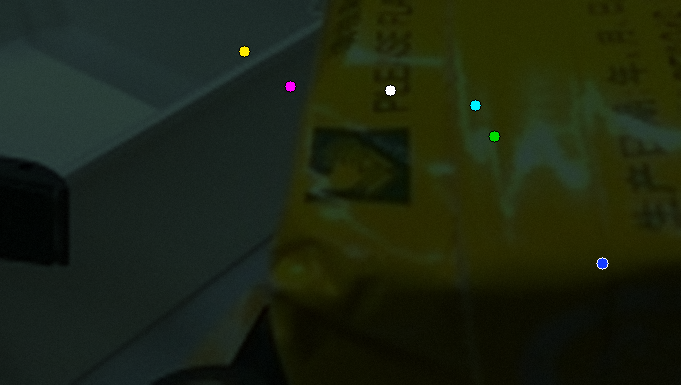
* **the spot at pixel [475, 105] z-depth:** 6.5 cm.
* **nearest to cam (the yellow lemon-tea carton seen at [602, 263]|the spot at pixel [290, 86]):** The yellow lemon-tea carton seen at [602, 263].
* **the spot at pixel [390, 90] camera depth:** 6.8 cm.
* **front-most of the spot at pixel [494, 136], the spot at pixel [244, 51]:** The spot at pixel [494, 136].
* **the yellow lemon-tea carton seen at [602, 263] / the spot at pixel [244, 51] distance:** 35.7 cm.
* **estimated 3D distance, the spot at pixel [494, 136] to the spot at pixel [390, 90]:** 1.0 cm.
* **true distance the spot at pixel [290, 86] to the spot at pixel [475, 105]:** 25.9 cm.
